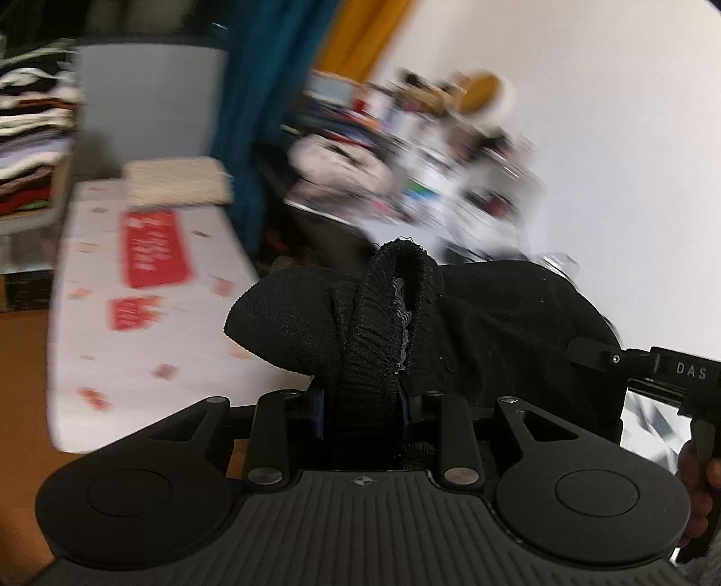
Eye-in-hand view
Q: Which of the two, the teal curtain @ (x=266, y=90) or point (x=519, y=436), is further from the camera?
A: teal curtain @ (x=266, y=90)
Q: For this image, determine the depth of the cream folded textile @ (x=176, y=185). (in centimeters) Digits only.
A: 84.4
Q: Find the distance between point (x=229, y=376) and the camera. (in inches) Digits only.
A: 20.6
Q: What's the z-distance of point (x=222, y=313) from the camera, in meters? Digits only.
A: 0.621
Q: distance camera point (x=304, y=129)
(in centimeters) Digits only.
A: 89.8
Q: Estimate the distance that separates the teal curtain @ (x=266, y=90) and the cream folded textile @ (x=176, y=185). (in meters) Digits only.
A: 0.390
